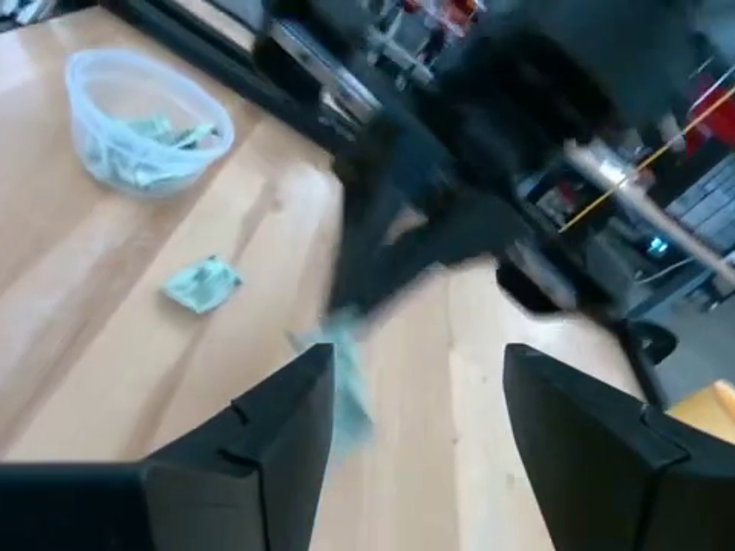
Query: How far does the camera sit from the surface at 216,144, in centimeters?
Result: 33.8
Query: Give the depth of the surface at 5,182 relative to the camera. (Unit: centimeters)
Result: 28.1
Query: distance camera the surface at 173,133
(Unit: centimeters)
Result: 35.2
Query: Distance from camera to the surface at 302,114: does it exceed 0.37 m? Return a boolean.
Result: True
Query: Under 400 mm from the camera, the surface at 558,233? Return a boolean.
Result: True
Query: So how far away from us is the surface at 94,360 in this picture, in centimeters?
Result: 24.2
